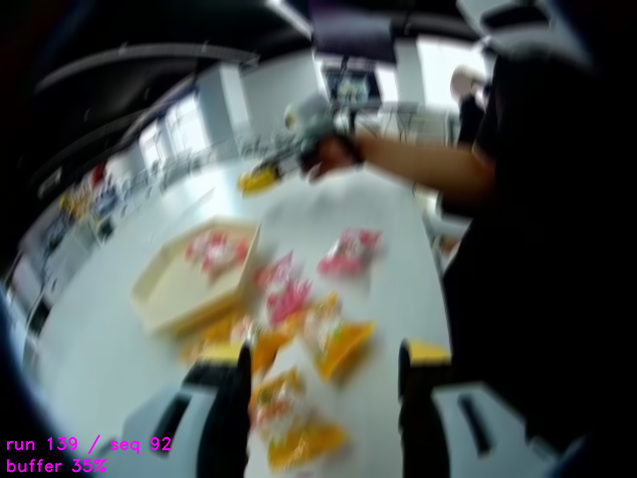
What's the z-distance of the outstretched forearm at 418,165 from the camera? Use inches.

11.5 inches.

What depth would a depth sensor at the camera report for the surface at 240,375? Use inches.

2.8 inches.

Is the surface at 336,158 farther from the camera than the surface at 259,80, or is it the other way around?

The surface at 259,80.

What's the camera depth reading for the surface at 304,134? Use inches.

11.8 inches.

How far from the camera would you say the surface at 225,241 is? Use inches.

11.4 inches.

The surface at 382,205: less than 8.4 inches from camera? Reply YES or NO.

NO.

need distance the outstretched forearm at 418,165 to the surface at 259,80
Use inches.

188.5 inches.

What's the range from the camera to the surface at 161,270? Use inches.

10.2 inches.

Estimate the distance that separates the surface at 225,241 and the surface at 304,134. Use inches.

8.0 inches.

